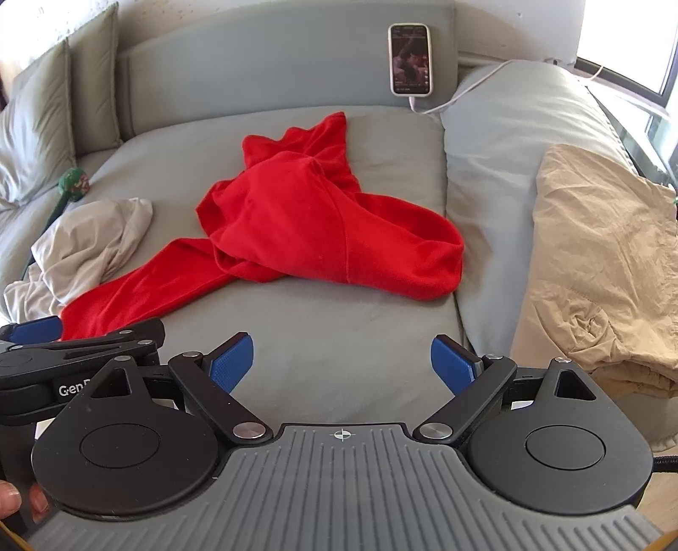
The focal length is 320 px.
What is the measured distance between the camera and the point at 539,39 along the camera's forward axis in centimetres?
51.3

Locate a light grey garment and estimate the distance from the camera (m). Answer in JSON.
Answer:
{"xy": [89, 250], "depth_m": 0.331}

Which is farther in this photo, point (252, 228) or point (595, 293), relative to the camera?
point (252, 228)

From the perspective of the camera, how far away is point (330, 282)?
0.315 meters

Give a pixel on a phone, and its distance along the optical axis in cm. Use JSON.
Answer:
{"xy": [410, 59], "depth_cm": 51.8}

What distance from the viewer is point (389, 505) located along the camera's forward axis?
4.0 centimetres

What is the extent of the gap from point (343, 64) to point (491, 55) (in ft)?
1.255

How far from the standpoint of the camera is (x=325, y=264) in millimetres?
295

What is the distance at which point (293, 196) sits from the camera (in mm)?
304

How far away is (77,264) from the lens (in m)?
0.323

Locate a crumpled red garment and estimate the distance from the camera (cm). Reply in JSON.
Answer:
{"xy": [305, 229], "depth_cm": 29.8}

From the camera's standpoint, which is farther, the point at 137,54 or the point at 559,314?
the point at 137,54

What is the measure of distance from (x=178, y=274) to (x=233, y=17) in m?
0.626

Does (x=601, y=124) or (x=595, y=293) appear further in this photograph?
(x=601, y=124)

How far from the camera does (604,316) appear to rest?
7.36 inches

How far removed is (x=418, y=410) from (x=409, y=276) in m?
0.122

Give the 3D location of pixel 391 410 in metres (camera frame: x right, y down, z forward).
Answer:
(0.036, 0.116, 0.237)

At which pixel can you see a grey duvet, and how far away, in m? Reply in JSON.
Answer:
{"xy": [500, 170], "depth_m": 0.360}

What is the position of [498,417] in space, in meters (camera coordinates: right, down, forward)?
(0.035, 0.034, 0.060)

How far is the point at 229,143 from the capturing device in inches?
21.44

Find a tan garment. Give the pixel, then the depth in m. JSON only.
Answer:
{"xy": [602, 271], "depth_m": 0.206}

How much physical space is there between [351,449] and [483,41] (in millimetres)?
845
